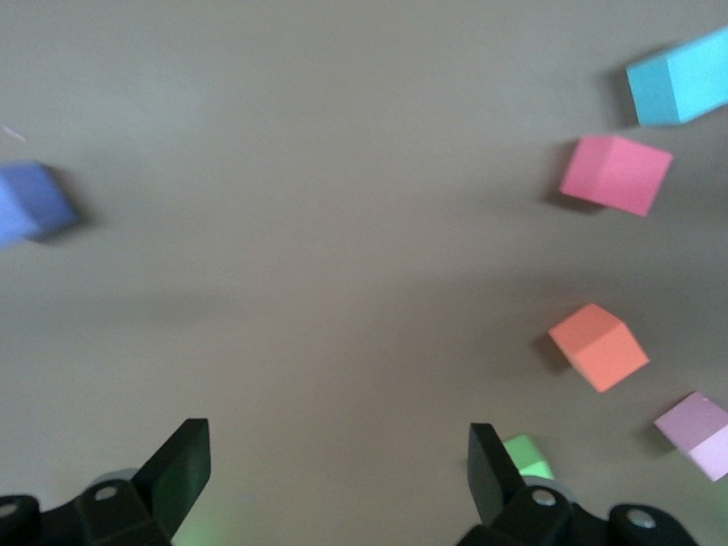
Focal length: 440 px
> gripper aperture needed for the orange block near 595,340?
Approximately 6.4 centimetres.
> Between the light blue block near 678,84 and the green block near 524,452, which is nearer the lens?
The light blue block.
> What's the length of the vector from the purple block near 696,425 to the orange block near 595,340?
Approximately 20.3 centimetres.
